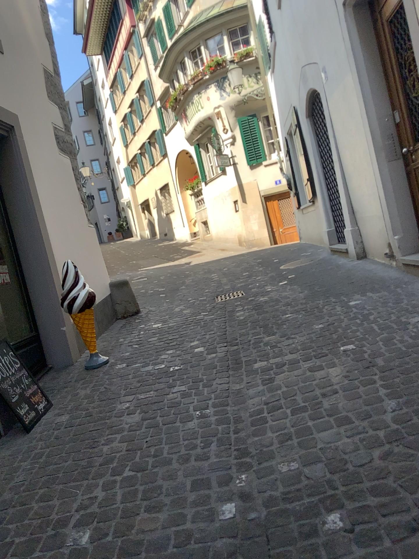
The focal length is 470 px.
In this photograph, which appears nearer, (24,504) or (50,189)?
(24,504)

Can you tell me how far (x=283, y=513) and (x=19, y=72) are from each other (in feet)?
15.8

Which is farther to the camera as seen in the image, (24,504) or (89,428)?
(89,428)

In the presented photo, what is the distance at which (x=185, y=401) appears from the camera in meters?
2.95

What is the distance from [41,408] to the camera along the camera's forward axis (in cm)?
322

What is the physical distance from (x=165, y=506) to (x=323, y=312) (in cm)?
250

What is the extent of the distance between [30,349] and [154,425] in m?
2.25

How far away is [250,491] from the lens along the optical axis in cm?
196

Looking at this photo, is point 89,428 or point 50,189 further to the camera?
point 50,189

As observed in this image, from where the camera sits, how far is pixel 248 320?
442 cm

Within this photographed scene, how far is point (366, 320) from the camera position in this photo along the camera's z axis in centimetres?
352

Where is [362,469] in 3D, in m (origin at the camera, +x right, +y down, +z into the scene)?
(0.62, 0.78, 1.88)

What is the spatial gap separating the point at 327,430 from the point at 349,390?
0.38m

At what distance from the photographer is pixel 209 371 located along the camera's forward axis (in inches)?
133

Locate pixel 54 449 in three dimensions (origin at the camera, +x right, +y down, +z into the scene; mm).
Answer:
(-903, 997, 2697)

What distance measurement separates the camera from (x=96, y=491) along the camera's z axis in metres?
2.19

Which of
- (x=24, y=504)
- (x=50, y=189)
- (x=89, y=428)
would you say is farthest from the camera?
(x=50, y=189)

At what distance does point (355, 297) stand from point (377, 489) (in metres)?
2.68

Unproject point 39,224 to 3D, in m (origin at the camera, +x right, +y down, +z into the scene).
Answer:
(-1.59, -0.49, 4.31)

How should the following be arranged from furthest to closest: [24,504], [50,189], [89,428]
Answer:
[50,189], [89,428], [24,504]

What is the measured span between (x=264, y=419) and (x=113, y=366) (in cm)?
186

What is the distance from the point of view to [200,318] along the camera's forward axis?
493 centimetres

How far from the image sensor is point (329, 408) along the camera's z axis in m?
2.42
